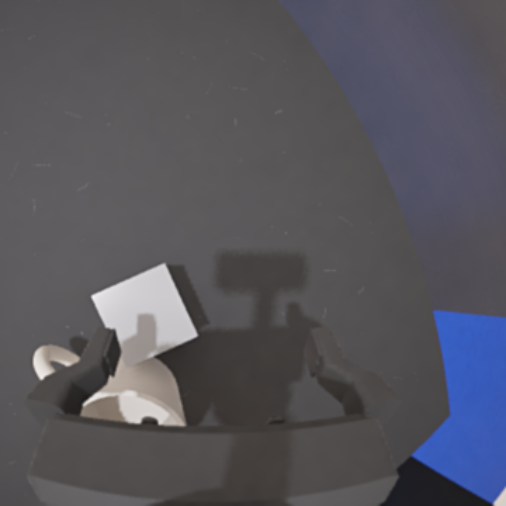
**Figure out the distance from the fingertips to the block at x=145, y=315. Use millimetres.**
around 61 mm

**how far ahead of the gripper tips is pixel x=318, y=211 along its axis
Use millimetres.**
around 144 mm

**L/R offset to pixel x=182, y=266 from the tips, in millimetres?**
left: 22 mm

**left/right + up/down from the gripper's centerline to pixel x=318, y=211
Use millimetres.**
right: 89 mm, then up: 4 mm

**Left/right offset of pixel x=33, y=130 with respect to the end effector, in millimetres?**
left: 146 mm

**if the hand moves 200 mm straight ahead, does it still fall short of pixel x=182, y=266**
no

